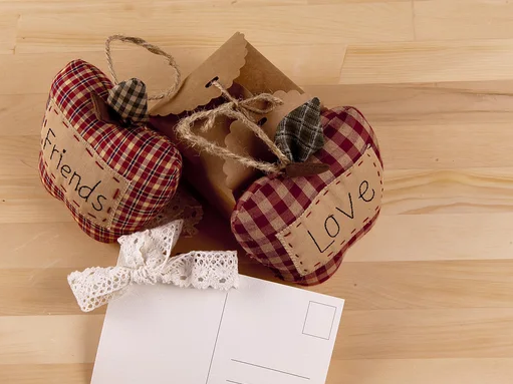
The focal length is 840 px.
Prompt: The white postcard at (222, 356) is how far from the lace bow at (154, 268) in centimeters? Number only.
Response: 7.5

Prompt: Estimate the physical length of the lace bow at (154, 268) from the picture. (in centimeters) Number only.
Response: 10.8

